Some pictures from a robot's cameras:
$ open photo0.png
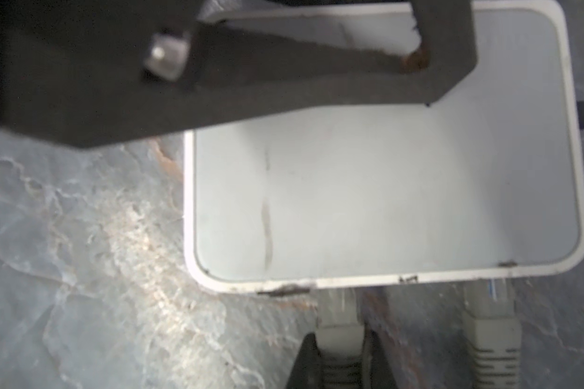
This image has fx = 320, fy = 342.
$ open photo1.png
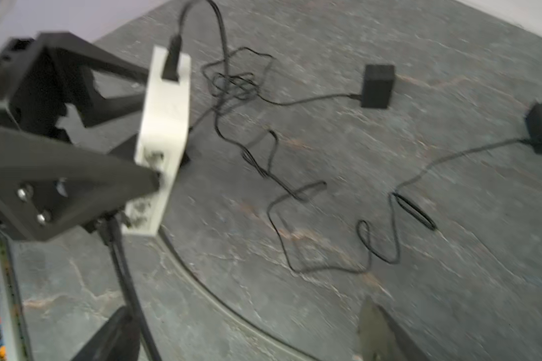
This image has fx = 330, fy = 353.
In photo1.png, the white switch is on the left.
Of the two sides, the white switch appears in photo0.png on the right.
